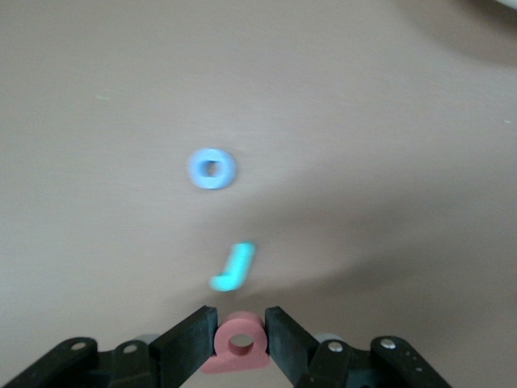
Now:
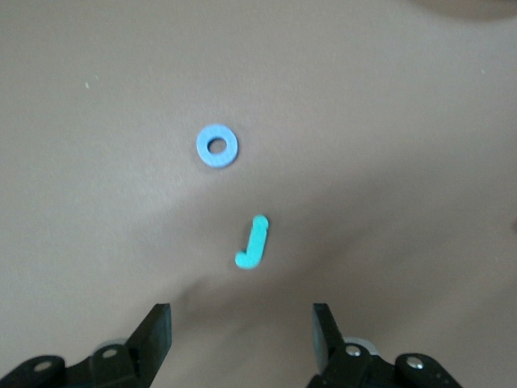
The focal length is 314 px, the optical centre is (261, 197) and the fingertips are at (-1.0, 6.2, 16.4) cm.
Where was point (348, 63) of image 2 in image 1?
[356, 98]
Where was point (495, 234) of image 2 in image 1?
[495, 297]
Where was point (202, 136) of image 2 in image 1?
[198, 158]
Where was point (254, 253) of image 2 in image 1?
[232, 277]
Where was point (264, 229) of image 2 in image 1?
[246, 254]
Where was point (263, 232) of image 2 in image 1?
[245, 257]
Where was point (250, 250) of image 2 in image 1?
[227, 274]
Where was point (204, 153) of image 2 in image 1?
[199, 174]
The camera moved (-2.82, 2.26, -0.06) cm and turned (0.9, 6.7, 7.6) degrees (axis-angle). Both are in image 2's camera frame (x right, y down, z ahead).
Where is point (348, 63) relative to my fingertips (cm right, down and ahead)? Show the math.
Same point in image 1: (356, 98)
Lens distortion: small
With the camera's turn undone = (356, 98) rotated by (-0.9, -6.7, -7.6) degrees = (304, 97)
Parallax in x = 304 - 348 = -44 px
Pixels from centre = 304 - 261 = 43 px
Depth = (focal length × move right - pixels from centre × move ahead) / parallax = (314 × (-2.82) - 43 × (-0.06)) / (-44) = (-885.48 - (-2.58)) / (-44) = -882.9 / (-44) = 20.1 cm
Right of the camera = (x - centre x) × depth / focal length = (348 - 261) × 20.1 / 314 = 5.6 cm
Down from the camera = (y - centre y) × depth / focal length = (63 - 197) × 20.1 / 314 = -8.6 cm
Offset = (right, down, depth) - fingertips = (5.6, -8.6, 20.1) - (-1.0, 6.2, 16.4) = (6.6, -14.8, 3.7) cm
Between the fingers? no
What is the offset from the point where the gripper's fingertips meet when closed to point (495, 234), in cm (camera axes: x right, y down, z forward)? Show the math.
Same point in image 1: (495, 297)
Lens distortion: small
With the camera's turn undone = (495, 297) rotated by (-0.9, -6.7, -7.6) degrees = (453, 267)
Parallax in x = 453 - 495 = -42 px
Pixels from centre = 453 - 261 = 192 px
Depth = (focal length × move right - pixels from centre × move ahead) / parallax = (314 × (-2.82) - 192 × (-0.06)) / (-42) = (-885.48 - (-11.52)) / (-42) = -873.96 / (-42) = 20.8 cm
Right of the camera ≈ 15.7 cm
Down from the camera ≈ 2.4 cm
Offset = (right, down, depth) - fingertips = (15.7, 2.4, 20.8) - (-1.0, 6.2, 16.4) = (16.7, -3.8, 4.4) cm
Between the fingers? no
